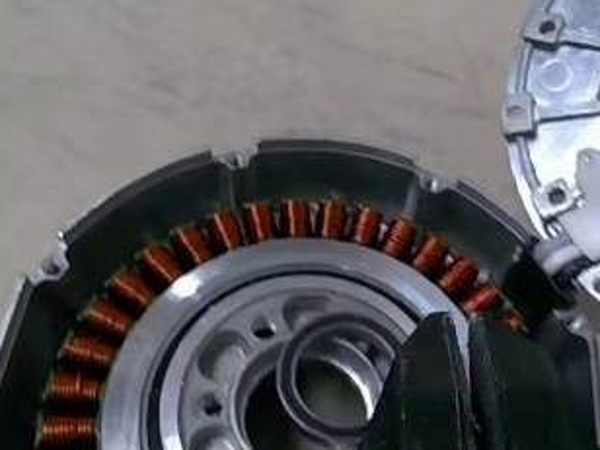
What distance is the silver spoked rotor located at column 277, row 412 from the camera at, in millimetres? 101
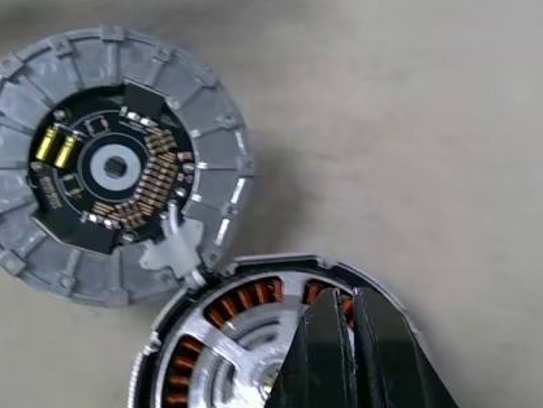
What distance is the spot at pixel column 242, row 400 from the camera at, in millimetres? 142
